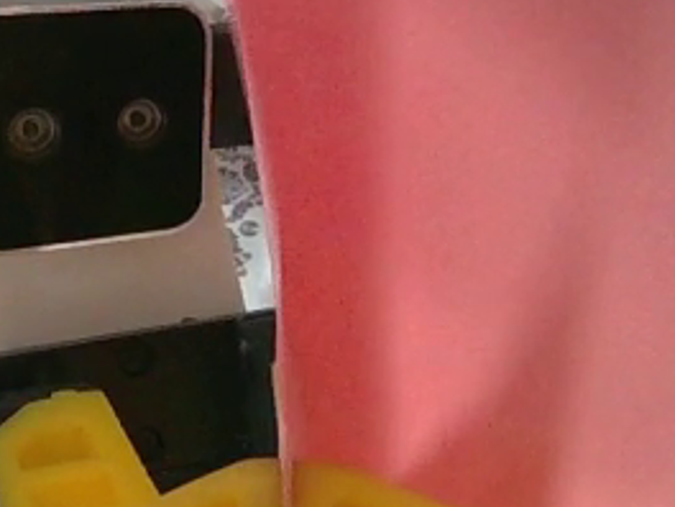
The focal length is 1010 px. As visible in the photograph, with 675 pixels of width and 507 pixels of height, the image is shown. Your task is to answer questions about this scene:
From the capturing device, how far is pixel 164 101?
0.17 metres

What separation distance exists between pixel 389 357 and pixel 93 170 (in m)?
0.09

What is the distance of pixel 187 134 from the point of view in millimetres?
180

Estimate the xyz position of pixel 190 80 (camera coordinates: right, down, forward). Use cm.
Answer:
(-2.6, -3.1, 17.5)

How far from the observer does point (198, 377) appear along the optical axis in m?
0.18

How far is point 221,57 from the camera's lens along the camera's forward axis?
0.18m

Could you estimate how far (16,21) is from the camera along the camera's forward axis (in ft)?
0.52

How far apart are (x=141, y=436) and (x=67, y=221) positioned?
0.132 feet

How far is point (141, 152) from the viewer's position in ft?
0.58

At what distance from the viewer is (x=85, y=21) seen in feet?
0.54

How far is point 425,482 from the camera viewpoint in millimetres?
118

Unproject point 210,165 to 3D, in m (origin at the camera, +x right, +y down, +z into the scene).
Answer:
(-0.023, -0.016, 0.185)

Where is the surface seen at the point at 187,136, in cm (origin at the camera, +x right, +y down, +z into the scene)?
(-2.7, -2.1, 18.0)

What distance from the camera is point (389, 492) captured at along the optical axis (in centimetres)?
8.5
